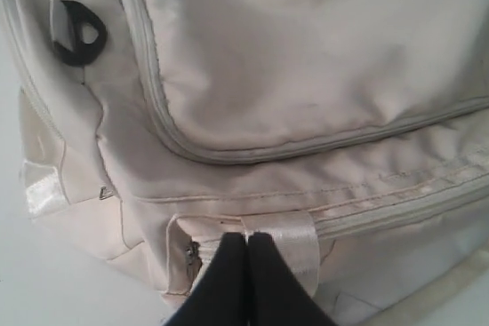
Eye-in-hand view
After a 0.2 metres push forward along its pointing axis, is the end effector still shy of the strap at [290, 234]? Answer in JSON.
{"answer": false}

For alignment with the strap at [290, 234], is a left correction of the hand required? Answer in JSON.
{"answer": false}

